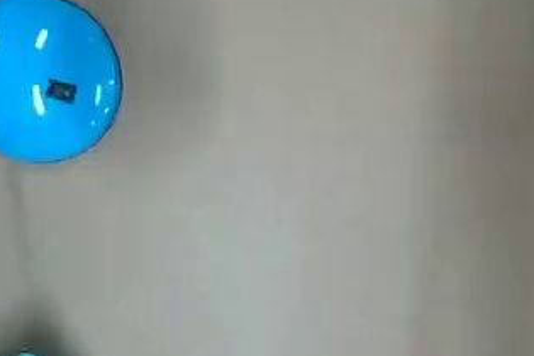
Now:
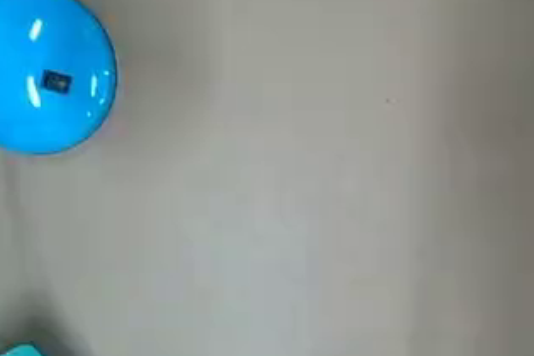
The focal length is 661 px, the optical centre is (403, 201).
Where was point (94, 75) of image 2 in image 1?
[99, 84]
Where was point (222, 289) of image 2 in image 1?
[223, 298]
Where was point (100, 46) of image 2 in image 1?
[106, 55]
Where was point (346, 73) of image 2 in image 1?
[349, 84]
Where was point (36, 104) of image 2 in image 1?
[41, 112]
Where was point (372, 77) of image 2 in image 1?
[374, 88]
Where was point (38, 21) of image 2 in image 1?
[43, 30]
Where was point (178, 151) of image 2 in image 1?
[181, 161]
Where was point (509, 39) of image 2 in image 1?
[510, 52]
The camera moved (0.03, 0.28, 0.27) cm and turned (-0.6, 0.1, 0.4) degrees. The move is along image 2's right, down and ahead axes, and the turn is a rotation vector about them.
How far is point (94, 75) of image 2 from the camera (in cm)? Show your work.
Same point in image 1: (99, 84)
Lens distortion: small
With the camera's turn undone = (99, 84) rotated by (0.6, -0.1, -0.4) degrees = (96, 79)
Disparity in y = 79 - 75 = 4 px, too small to triangulate
Depth ≈ 54.2 cm
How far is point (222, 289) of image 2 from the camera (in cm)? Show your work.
Same point in image 1: (223, 298)
Lens distortion: small
With the camera's turn undone = (223, 298) rotated by (0.6, -0.1, -0.4) degrees = (223, 292)
Disparity in y = 292 - 289 = 3 px, too small to triangulate
Depth ≈ 58.6 cm
